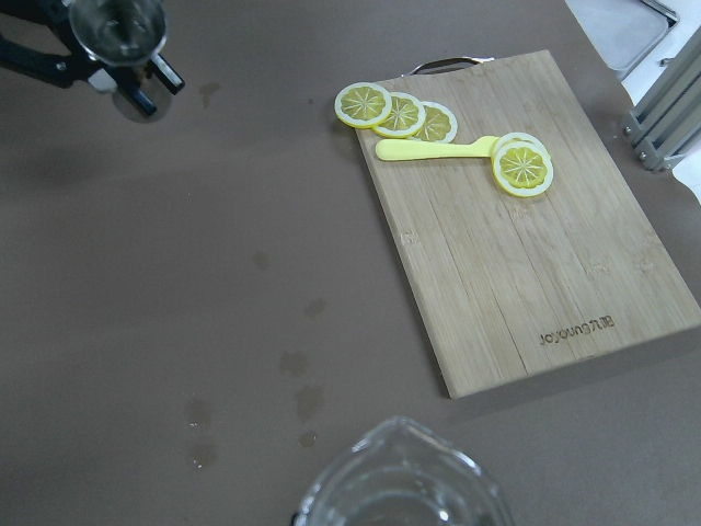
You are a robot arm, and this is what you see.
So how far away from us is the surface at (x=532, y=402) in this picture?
42.2 centimeters
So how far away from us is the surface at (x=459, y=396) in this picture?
40.6 centimeters
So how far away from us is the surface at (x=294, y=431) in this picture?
40.4 centimeters
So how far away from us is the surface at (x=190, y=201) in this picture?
48.4 centimeters
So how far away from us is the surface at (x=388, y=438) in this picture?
40.1 centimeters
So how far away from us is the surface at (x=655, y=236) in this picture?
47.5 centimeters
